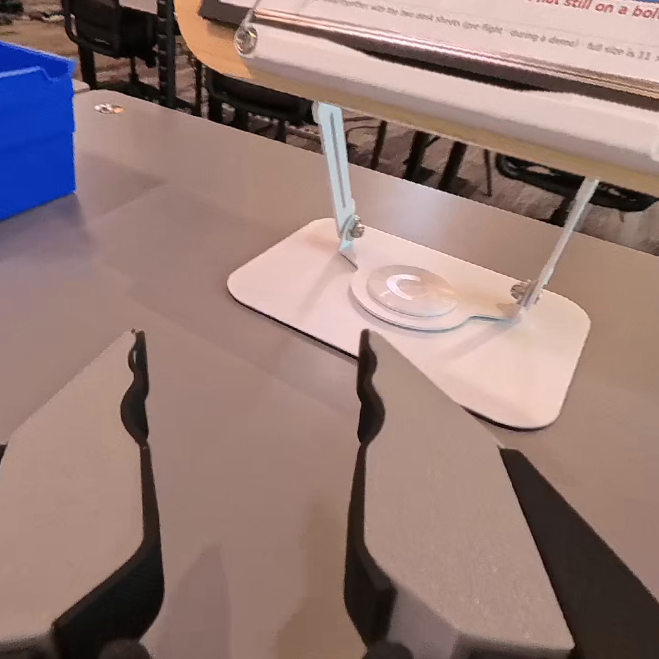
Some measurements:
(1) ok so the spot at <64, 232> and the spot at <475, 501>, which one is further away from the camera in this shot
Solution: the spot at <64, 232>
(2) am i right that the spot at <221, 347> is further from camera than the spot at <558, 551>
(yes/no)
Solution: Yes.
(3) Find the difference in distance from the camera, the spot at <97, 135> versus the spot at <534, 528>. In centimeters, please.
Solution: About 49.0 centimeters.
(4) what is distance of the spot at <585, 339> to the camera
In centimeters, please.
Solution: Somewhere near 37.6 centimeters.
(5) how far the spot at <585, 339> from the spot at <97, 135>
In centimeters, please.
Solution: 52.5 centimeters or so.
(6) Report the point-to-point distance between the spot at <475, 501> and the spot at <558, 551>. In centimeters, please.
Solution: Around 1.3 centimeters.
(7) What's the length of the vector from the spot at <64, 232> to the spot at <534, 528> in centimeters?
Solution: I get 40.5 centimeters.
